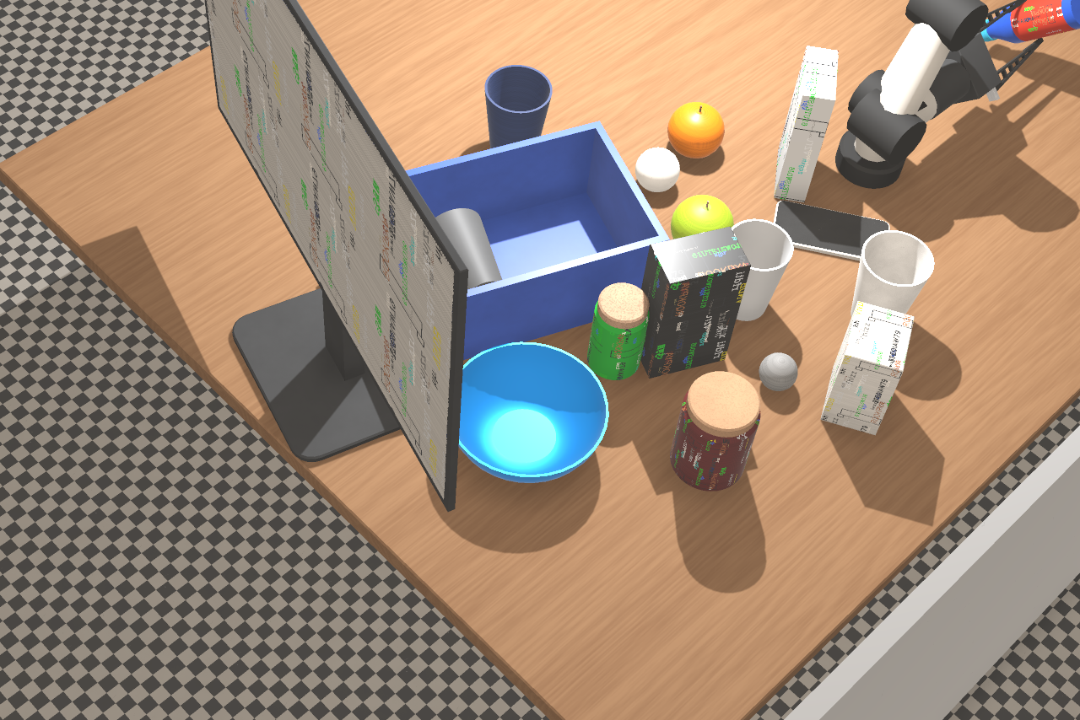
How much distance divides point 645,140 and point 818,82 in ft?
0.89

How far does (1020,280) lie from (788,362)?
14.42 inches

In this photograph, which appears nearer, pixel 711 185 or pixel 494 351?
pixel 494 351

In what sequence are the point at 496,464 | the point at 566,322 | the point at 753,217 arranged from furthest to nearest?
1. the point at 753,217
2. the point at 566,322
3. the point at 496,464

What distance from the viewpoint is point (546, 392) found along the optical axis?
6.088ft

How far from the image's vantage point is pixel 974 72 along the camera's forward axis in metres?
2.07

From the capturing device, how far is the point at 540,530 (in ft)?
5.79

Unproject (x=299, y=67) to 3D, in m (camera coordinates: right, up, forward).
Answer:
(-0.224, 0.274, 1.507)

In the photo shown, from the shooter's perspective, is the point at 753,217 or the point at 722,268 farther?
the point at 753,217

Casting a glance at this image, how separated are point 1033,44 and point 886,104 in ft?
1.03

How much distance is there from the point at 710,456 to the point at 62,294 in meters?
1.37

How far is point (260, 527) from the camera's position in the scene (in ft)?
8.04

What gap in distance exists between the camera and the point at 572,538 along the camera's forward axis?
176.1cm

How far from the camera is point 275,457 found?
8.286 ft

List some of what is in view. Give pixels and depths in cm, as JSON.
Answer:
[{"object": "cup", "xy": [519, 97], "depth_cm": 206.0}, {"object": "box", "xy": [692, 300], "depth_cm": 179.0}]

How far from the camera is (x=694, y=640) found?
169.9 cm

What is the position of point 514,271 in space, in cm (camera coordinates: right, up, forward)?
(-3.1, 10.8, 197.0)

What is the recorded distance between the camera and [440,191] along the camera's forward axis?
1938 millimetres
